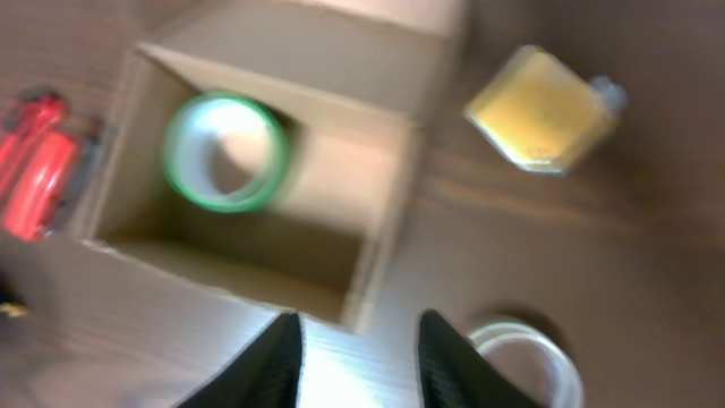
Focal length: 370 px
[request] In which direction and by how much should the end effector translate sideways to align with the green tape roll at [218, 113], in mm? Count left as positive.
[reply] 112
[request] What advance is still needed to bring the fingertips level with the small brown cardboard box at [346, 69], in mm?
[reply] 198
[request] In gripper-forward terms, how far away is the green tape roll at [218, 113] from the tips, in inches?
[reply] 8.6
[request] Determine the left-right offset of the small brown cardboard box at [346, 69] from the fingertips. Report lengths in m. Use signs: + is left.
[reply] 0.010
